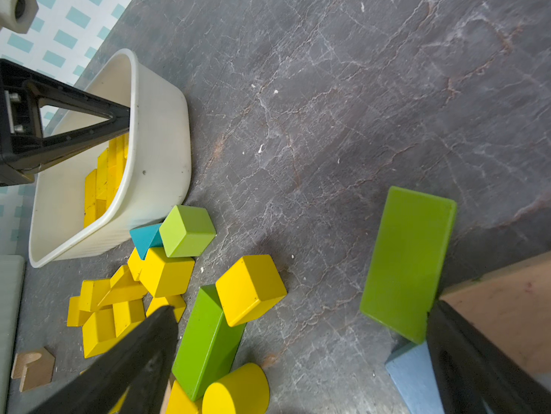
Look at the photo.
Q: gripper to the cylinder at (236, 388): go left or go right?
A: left
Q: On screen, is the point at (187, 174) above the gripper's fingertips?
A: yes
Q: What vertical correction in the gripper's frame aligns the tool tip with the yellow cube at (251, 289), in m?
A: down by 0.037 meters
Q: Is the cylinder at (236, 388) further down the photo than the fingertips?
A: yes
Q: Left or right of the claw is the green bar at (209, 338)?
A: left
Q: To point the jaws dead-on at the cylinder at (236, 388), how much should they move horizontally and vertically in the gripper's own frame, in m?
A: left by 0.039 meters and down by 0.087 meters
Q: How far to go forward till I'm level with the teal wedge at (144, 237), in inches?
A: roughly 4.7 inches
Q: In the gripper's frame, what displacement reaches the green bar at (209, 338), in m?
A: left by 0.060 meters, down by 0.074 meters and forward by 0.043 meters
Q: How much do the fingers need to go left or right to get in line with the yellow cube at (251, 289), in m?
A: left by 0.030 meters
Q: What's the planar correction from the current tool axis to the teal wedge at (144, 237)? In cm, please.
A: left by 14.1 centimeters and down by 5.8 centimeters
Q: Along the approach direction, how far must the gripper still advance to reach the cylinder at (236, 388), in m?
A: roughly 0.023 meters
